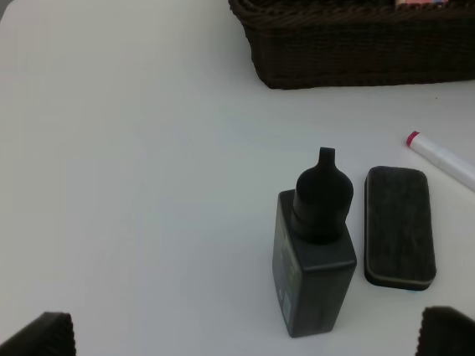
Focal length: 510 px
Operator: Measure the width of the eraser near 399,226 from the image. Report lengths in millimeters. Roughly is fine. Don't use digits.
Robot: Fifty-two millimetres.
Operator: Which of these two is further from the camera: the eraser near 399,226, the pump bottle near 315,258?
Robot: The eraser.
Operator: What is the distance between the camera and the marker near 453,164? Report lengths in millimeters. Roughly is fine. Don't use digits.
Robot: Four hundred fifty-five millimetres.
